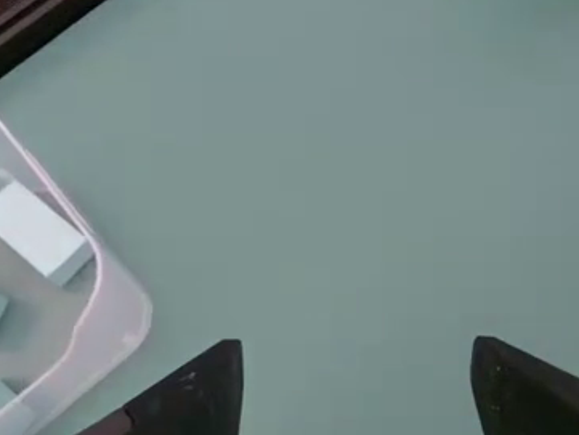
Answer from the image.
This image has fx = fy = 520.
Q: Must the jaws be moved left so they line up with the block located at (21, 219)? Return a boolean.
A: True
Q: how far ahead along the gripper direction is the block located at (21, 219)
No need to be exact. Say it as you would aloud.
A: One hundred seventy-seven millimetres.
